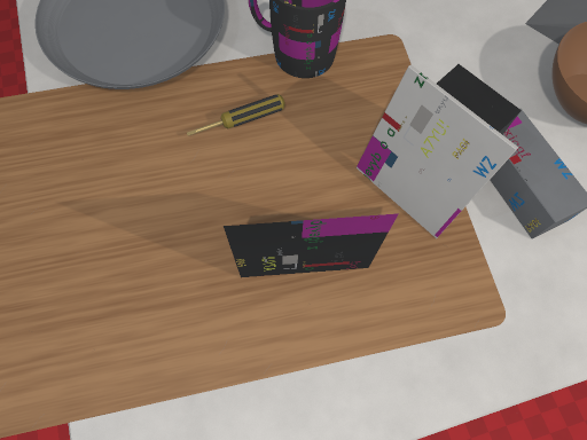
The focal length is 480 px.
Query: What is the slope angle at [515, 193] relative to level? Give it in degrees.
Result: 90
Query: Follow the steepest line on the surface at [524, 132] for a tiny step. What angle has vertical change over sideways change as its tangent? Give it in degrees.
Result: 0
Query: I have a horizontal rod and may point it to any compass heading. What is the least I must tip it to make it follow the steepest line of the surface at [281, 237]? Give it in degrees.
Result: 90
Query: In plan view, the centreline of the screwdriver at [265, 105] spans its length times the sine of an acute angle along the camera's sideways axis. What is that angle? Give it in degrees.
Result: 65
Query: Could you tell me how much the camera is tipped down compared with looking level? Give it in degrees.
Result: 68
